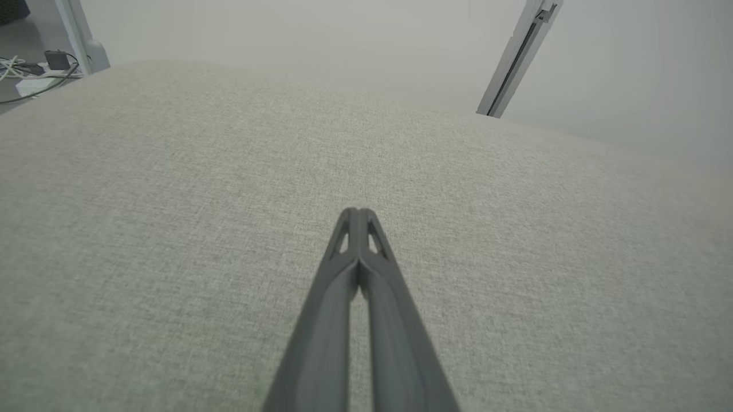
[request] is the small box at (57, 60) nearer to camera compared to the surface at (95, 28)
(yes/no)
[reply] No.
